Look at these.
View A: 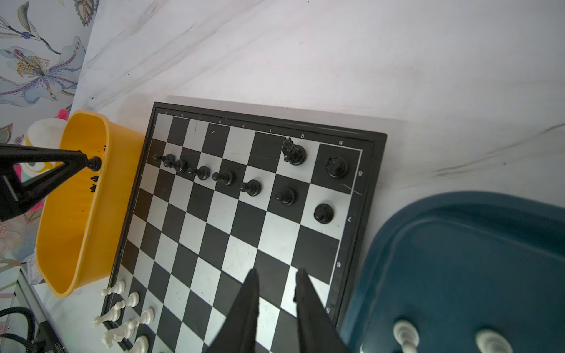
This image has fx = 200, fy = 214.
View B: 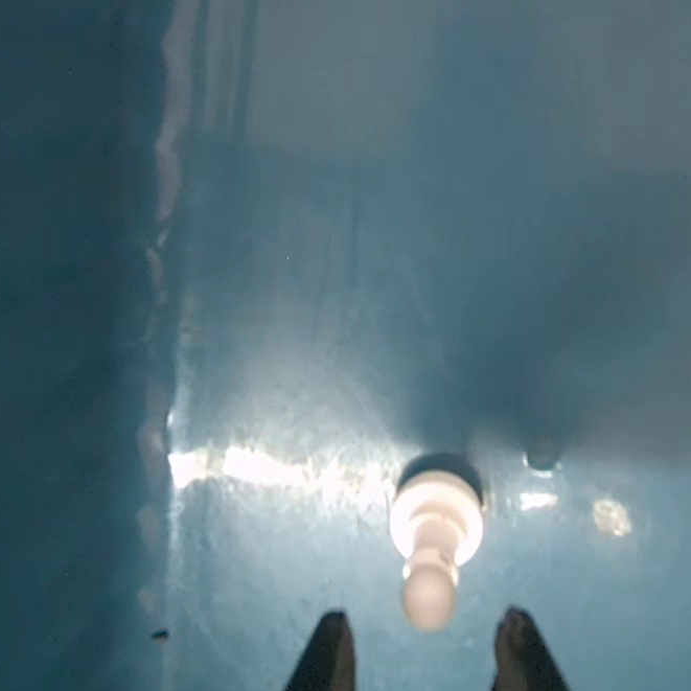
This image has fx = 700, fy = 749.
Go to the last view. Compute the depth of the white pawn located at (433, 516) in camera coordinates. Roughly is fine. Close to 0.11 m.
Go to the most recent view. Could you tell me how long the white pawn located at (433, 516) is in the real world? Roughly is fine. Estimated 0.03 m.
